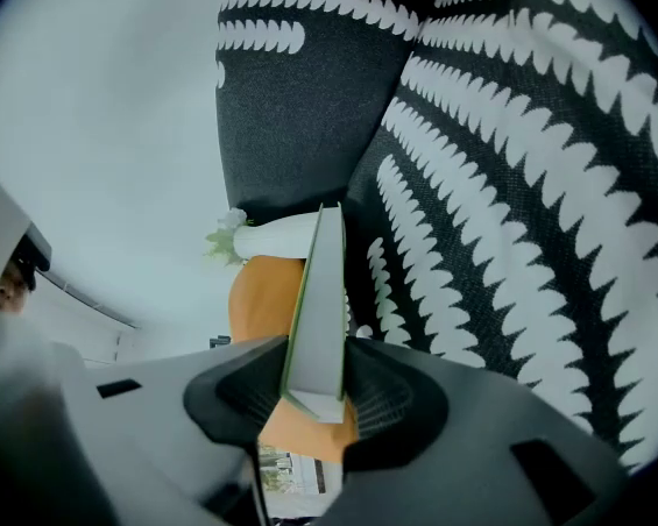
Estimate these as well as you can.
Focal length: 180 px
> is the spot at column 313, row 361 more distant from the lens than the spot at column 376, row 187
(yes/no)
No
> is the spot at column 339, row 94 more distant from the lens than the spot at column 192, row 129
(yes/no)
No
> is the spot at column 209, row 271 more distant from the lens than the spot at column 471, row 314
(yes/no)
Yes
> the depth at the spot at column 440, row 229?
About 142mm
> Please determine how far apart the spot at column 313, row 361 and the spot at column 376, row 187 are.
About 249mm
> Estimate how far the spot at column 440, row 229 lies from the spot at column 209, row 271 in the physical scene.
About 952mm
